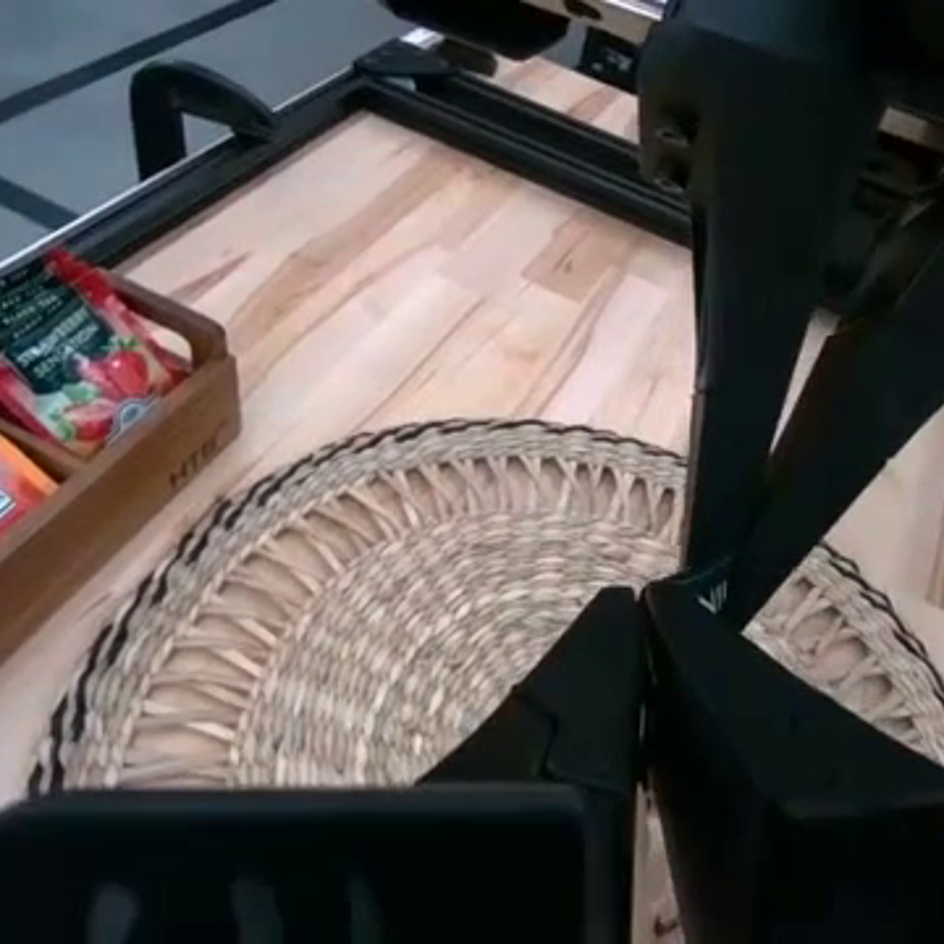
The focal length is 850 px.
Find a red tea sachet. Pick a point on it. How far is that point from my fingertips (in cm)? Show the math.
Where the fingertips would meet: at (645, 629), depth: about 11.0 cm
Red tea sachet: at (45, 336), depth: about 33.7 cm
Forward = object depth - fingertip depth = 33.7 - 11.0 = 22.7 cm
Right of the fingertips: about -21.8 cm
Down from the fingertips: about -7.6 cm
Distance = sqrt(forward^2 + right^2 + down^2) = sqrt(22.7^2 + (-21.8)^2 + (-7.6)^2) = 32.4 cm
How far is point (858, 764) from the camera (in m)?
0.06
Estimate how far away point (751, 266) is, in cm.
11.4
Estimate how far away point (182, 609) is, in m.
0.34
